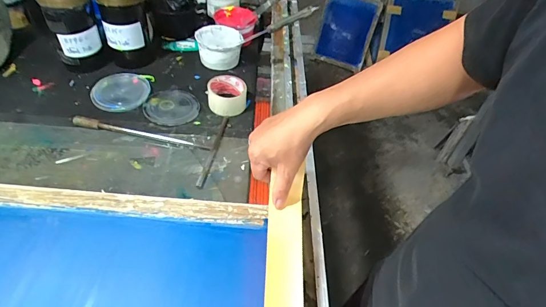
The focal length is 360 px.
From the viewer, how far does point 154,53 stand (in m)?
0.884

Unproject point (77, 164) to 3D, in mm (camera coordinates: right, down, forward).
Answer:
(-354, 19, 644)

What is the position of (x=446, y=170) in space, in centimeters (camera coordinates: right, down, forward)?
(92.5, 9.0, 189.4)

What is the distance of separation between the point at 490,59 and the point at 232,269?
391 millimetres

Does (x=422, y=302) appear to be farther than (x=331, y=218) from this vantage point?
No

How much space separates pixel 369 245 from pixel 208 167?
1083mm

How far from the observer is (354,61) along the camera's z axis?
93.85 inches

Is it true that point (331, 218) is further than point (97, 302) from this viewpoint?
Yes

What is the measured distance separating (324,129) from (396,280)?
0.207m

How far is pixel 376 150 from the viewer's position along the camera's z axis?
1902 millimetres

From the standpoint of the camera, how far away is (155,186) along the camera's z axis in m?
0.632

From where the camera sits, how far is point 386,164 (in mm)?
1881

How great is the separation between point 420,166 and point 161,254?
1.702m

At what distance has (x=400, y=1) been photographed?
224.8cm

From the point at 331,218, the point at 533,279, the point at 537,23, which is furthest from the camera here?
the point at 331,218

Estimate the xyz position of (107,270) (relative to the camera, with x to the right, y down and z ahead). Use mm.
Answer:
(-212, 150, 457)

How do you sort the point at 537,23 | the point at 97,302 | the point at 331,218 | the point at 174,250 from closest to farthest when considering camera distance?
the point at 537,23, the point at 97,302, the point at 174,250, the point at 331,218

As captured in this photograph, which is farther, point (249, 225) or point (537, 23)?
point (249, 225)

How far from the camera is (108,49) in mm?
833

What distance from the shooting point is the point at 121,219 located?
508mm

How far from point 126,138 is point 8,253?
0.956 feet

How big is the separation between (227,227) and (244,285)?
0.299 ft

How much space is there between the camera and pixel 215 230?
0.516 meters
